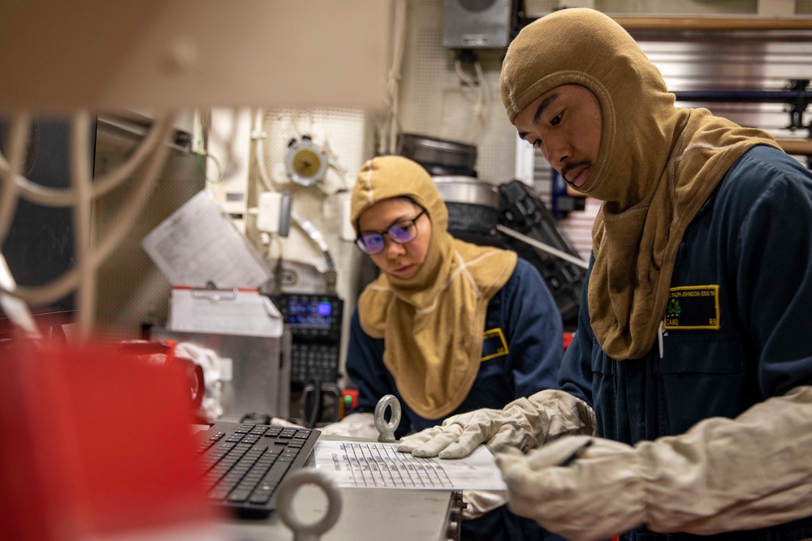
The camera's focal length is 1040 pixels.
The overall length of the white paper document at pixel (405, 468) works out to 0.2 meters.
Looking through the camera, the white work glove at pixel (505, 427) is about 1.4 meters away.
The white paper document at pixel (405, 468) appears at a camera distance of 1.3 meters.
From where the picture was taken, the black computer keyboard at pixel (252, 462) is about 1.2 meters away.
